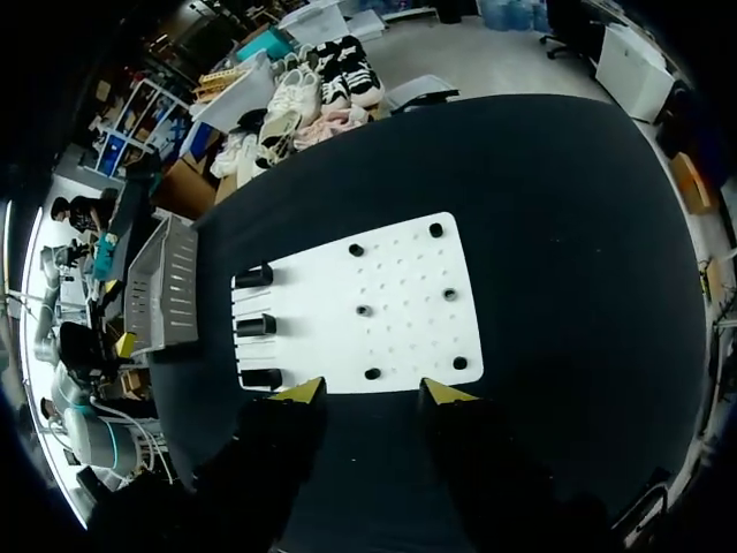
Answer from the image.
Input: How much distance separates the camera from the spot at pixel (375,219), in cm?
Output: About 25.2 cm
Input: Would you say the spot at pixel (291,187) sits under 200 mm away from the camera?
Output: No
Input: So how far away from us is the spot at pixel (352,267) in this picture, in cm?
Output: About 24.4 cm
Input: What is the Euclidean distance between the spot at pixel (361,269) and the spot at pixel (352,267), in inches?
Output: About 0.4 in
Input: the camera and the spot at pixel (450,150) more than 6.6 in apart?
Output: Yes
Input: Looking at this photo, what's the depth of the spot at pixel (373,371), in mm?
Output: About 215 mm
